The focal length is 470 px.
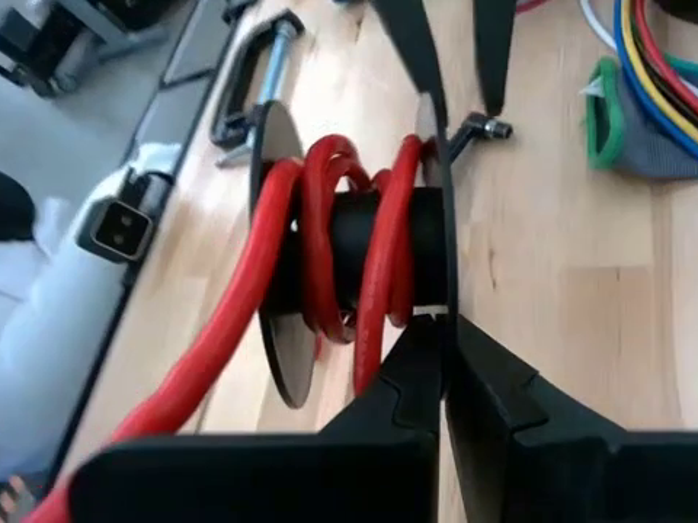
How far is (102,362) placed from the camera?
0.414 metres

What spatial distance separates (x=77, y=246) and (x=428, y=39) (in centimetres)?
44.7

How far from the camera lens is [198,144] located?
0.488 metres

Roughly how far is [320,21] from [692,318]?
0.417m

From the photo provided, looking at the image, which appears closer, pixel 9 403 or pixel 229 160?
pixel 229 160

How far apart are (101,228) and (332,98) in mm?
226

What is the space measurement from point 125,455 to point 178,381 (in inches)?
1.55

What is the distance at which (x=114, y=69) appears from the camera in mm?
3051

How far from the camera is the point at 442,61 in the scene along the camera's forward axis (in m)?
0.348

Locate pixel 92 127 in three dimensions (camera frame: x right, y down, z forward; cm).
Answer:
(-145.4, -76.6, 280.9)

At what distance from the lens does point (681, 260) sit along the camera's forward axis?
0.672ft

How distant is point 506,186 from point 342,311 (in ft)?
0.630

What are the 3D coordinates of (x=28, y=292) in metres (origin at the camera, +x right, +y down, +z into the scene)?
(-0.372, 0.036, 0.582)

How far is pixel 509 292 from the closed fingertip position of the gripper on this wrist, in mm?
151

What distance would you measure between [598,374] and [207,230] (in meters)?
0.323

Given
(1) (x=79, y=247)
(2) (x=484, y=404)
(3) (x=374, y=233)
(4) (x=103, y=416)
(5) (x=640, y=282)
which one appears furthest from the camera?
(1) (x=79, y=247)

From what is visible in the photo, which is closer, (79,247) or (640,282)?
(640,282)

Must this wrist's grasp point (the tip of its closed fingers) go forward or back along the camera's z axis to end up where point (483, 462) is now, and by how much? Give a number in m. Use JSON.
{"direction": "back", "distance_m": 0.038}

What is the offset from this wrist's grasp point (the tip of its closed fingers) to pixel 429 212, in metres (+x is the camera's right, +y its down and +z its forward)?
(-0.002, -0.029, -0.002)

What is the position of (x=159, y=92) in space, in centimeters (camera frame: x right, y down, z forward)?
(-98.1, -88.2, 254.1)

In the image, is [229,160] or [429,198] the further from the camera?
[229,160]

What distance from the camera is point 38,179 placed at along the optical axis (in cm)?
286.3

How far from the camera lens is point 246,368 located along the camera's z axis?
1.062ft

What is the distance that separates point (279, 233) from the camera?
95mm

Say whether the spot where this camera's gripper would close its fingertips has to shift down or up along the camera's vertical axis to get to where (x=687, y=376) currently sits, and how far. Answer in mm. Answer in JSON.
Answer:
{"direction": "down", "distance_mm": 31}

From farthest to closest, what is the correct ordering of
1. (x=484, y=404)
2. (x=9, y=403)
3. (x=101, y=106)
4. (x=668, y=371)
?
(x=101, y=106), (x=9, y=403), (x=668, y=371), (x=484, y=404)

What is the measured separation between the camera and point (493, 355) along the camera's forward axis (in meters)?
0.080
